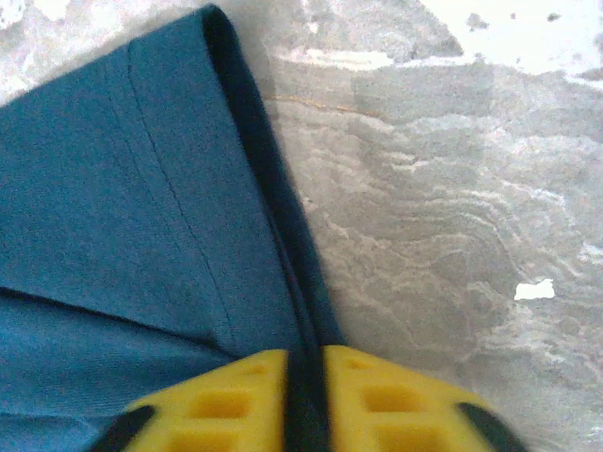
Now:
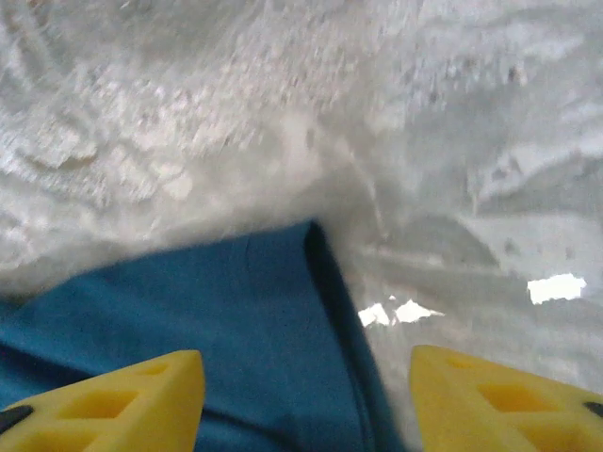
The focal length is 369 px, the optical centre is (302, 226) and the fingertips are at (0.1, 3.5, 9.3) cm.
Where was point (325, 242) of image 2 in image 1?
[233, 36]
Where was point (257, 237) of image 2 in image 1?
[140, 38]
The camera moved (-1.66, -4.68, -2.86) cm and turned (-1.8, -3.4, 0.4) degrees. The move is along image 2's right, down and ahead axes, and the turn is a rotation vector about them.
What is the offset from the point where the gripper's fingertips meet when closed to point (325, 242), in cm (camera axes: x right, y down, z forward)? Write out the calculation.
Match in image 1: (233, 36)
Lens distortion: small
With the camera's turn undone = (233, 36) rotated by (1.8, 3.4, -0.4) degrees = (253, 23)
Parallax in y = 23 − 242 = -219 px
Pixels from centre = 23 − 226 = -203 px
Depth = (focal length × move down − pixels from centre × move ahead) ÷ parallax = (369 × (-4.68) − (-203) × (-2.86)) ÷ (-219) = (-1726.92 − 580.58) ÷ (-219) = -2307.5 ÷ (-219) = 10.5 cm
Right of the camera = (x − centre x) × depth ÷ focal length = (325 − 302) × 10.5 ÷ 369 = 0.7 cm
Down from the camera = (y − centre y) × depth ÷ focal length = (242 − 226) × 10.5 ÷ 369 = 0.5 cm
From the fingertips = (right, down, depth) − fingertips = (0.7, 0.5, 10.5) − (0.1, 3.5, 9.3) = (0.6, -3.0, 1.2) cm
Would closing now pinch that exact spot? no
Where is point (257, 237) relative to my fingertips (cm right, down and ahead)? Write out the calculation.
Match in image 1: (140, 38)
Lens distortion: small
With the camera's turn undone = (140, 38) rotated by (1.8, 3.4, -0.4) degrees = (162, 29)
Parallax in y = 29 − 237 = -208 px
Pixels from centre = 29 − 226 = -197 px
Depth = (focal length × move down − pixels from centre × move ahead) ÷ parallax = (369 × (-4.68) − (-197) × (-2.86)) ÷ (-208) = (-1726.92 − 563.42) ÷ (-208) = -2290.34 ÷ (-208) = 11.0 cm
Right of the camera = (x − centre x) × depth ÷ focal length = (257 − 302) × 11.0 ÷ 369 = -1.3 cm
Down from the camera = (y − centre y) × depth ÷ focal length = (237 − 226) × 11.0 ÷ 369 = 0.3 cm
From the fingertips = (right, down, depth) − fingertips = (-1.3, 0.3, 11.0) − (0.1, 3.5, 9.3) = (-1.4, -3.2, 1.7) cm
Would closing now pinch that exact spot? no
